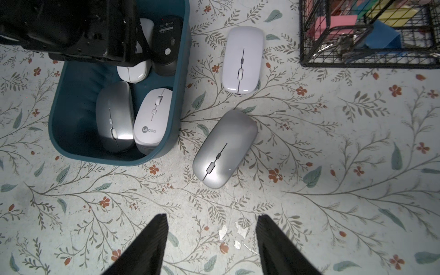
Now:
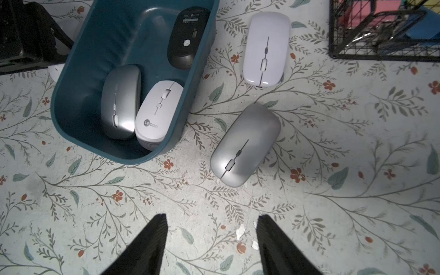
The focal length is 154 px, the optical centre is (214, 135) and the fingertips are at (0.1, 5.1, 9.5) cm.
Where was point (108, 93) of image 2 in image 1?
[102, 110]
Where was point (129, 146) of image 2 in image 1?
[125, 155]
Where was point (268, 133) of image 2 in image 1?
[248, 137]
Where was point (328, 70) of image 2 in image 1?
[300, 77]
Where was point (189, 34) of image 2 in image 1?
[168, 42]
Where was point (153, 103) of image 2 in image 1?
[148, 110]
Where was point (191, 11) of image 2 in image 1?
[165, 20]
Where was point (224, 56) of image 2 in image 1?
[206, 67]
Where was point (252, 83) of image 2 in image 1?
[231, 91]
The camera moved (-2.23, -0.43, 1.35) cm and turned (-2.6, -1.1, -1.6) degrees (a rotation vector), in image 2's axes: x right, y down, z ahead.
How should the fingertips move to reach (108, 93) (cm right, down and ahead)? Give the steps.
Same point in image 1: (102, 110)
Lens distortion: small
With the camera's turn undone = (102, 110) rotated by (2.6, 1.1, 1.6) degrees = (106, 100)
Disparity in y = 100 - 93 = 7 px, too small to triangulate
Depth by eye ≈ 22.7 cm
Right of the camera ≈ -15.6 cm
Down from the camera ≈ -5.7 cm
Offset = (right, down, depth) - fingertips = (-15.6, -5.7, 22.7) - (0.1, 5.1, 9.5) = (-15.7, -10.8, 13.2) cm
Between the fingers? no
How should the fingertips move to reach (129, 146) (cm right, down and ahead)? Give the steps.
Same point in image 1: (125, 155)
Lens distortion: small
With the camera's turn undone = (125, 155) rotated by (2.6, 1.1, 1.6) degrees = (129, 145)
Disparity in y = 145 - 146 = -1 px, too small to triangulate
Depth by eye ≈ 22.1 cm
Right of the camera ≈ -12.2 cm
Down from the camera ≈ 1.4 cm
Offset = (right, down, depth) - fingertips = (-12.2, 1.4, 22.1) - (0.1, 5.1, 9.5) = (-12.3, -3.7, 12.6) cm
Between the fingers? no
